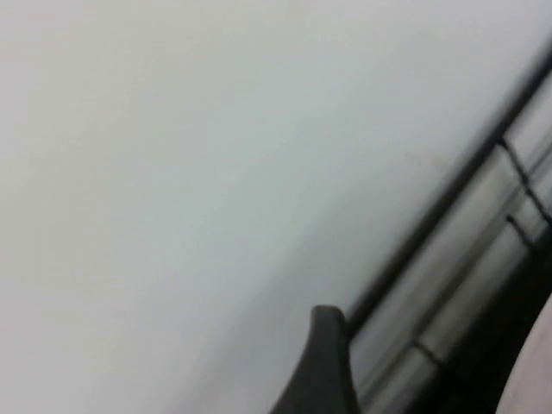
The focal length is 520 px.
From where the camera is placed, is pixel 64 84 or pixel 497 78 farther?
pixel 497 78

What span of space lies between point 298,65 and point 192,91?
0.145ft

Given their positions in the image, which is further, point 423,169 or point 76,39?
point 423,169

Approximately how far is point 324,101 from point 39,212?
112mm

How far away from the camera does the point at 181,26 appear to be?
0.161 metres

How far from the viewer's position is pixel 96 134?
0.521ft

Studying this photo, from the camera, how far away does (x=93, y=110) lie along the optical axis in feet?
0.511

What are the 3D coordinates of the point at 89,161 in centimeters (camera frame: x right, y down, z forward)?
(-5.6, -1.6, 16.1)

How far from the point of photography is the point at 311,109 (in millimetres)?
205

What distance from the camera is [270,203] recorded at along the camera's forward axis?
0.698 feet

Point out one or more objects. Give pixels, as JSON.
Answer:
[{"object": "plate", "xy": [536, 383]}]

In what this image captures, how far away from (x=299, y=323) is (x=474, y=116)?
0.137m

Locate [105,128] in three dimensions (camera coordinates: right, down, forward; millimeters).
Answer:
(-51, -26, 160)

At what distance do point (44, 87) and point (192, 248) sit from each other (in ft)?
0.259

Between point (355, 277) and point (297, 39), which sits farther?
point (355, 277)

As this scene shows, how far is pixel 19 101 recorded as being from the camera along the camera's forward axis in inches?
5.72

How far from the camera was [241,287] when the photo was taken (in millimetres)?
224

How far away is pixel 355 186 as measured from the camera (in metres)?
0.239
